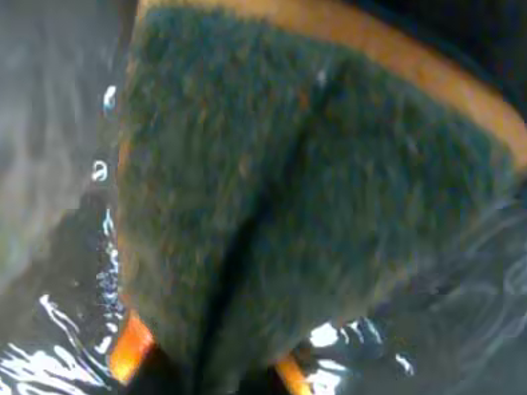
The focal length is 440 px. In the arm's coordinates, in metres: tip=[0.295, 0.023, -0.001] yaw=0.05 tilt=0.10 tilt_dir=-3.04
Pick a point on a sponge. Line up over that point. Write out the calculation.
Sponge: pixel (320, 146)
Spot straight below the gripper: (202, 347)
Offset right in the picture ≈ 0.019 m
Offset up in the picture ≈ 0.048 m
Picture right, in the arm's axes = (cos(yaw), sin(yaw)) = (cos(0.05), sin(0.05)) = (0.999, 0.050)
Picture up, in the arm's axes = (-sin(yaw), cos(yaw)) = (-0.050, 0.999)
Move = offset right × picture right + offset up × picture up = 0.019 × (0.999, 0.050) + 0.048 × (-0.050, 0.999) = (0.017, 0.049) m
New position = tip + move = (0.295, 0.023) + (0.017, 0.049) = (0.312, 0.072) m
Distance to move = √(0.017² + 0.049²) = 0.052 m
Already lined up (within 0.02 m)? 0.052 ≥ 0.02, so no
